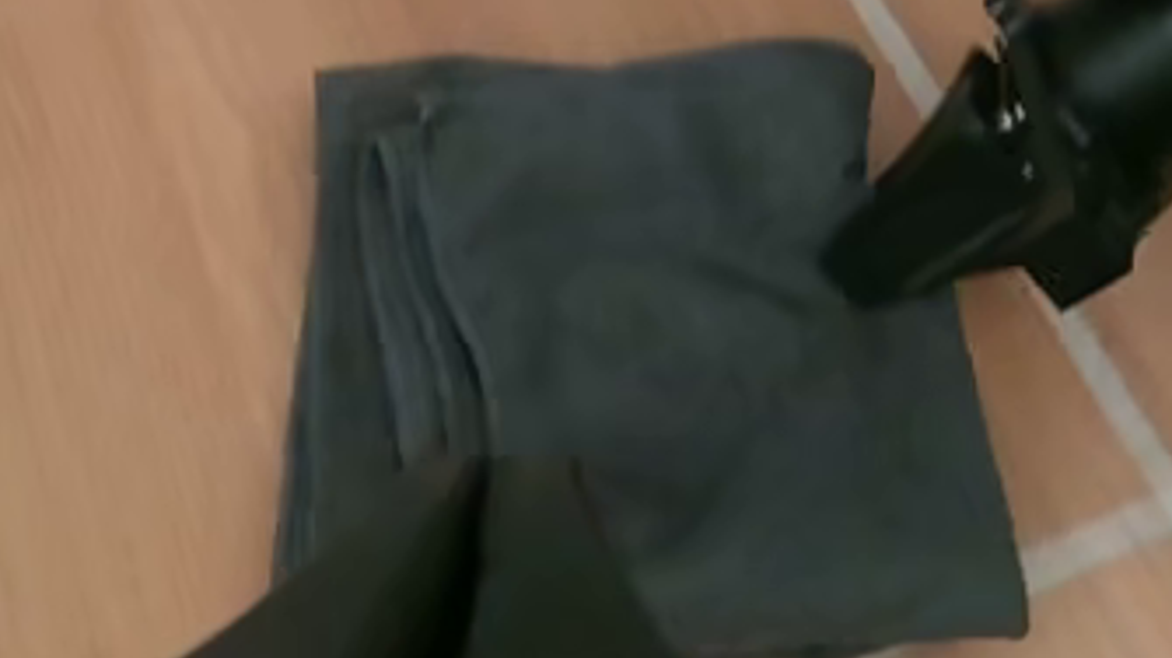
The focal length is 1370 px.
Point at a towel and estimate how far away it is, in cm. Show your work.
Pixel: (565, 260)
Endpoints: (299, 353), (963, 353)
Size in the image = 963 - 299 = 664 px
True size: about 19.2 cm
Depth = focal length * true size / size in the image = 1370 * 19.2 / 664 = 39.6 cm
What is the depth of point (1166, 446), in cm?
42.0
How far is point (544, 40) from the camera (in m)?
0.47
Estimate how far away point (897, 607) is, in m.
0.36
